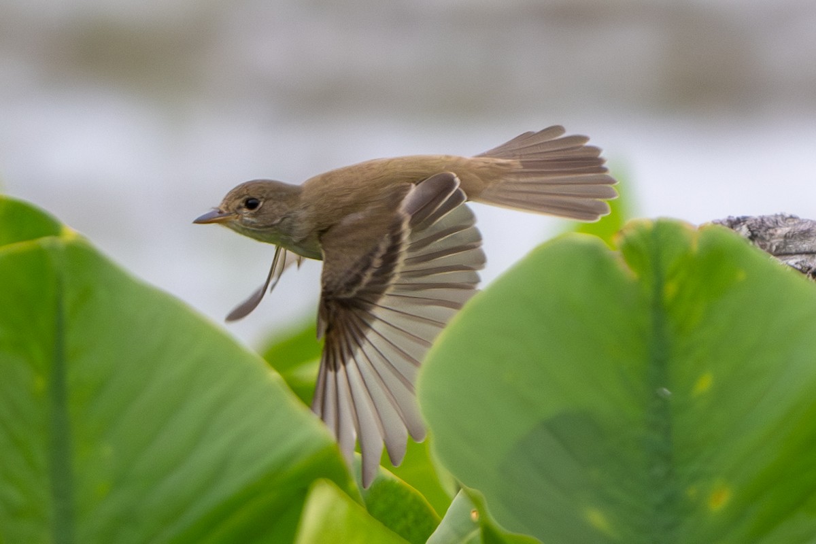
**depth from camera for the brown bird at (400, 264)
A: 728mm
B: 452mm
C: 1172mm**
B

